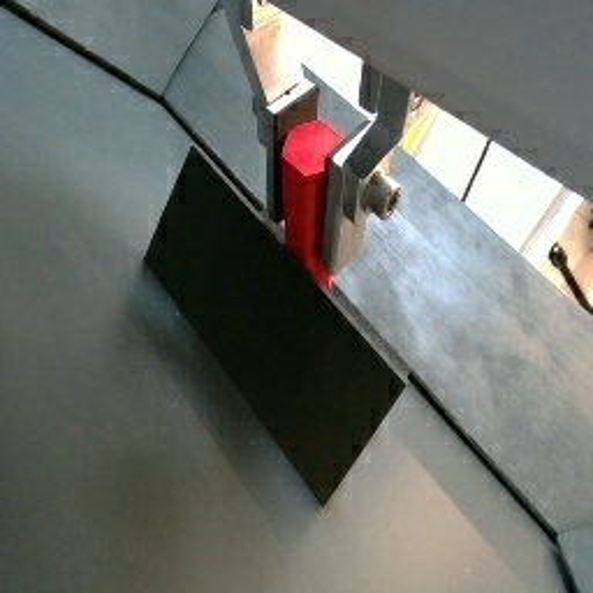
Q1. Distance of the upright wall at pixel x=269, y=325 from the lens?
A1. 14.7 centimetres

Q2. Point x=330, y=56 is how far from the camera?
A2. 56.2 centimetres

Q3. Point x=325, y=422 to point x=330, y=56, how far?
A3. 53.2 centimetres

Q4. Depth estimate for point x=408, y=198, please.
A4. 44.0 centimetres

Q5. I want the depth gap: how far behind point x=137, y=561 is point x=316, y=249?
A5. 5.8 centimetres

Q6. Which is the closer of the two, point x=325, y=422 or point x=445, y=93?
A6. point x=445, y=93

Q7. Give the 3D distance separating point x=316, y=249 and the upright wall at pixel x=269, y=325.
A7. 3.0 centimetres

Q8. Roughly how far is point x=137, y=561 from point x=445, y=93 in the actual scene?
A8. 9.7 centimetres

